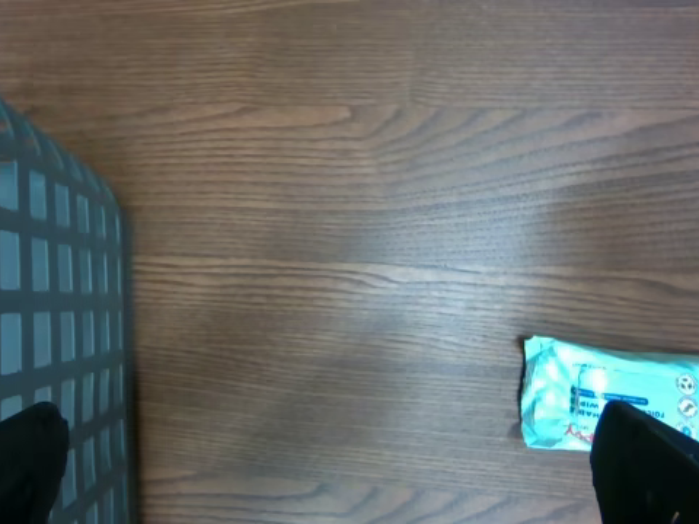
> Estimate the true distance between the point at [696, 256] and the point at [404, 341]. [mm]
218 mm.
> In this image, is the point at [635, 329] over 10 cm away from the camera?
Yes.
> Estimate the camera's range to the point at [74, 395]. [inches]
9.6 in.
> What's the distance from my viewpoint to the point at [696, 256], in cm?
35.5 cm.
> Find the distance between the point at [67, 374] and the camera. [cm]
23.9 cm.
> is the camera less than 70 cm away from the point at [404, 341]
Yes.
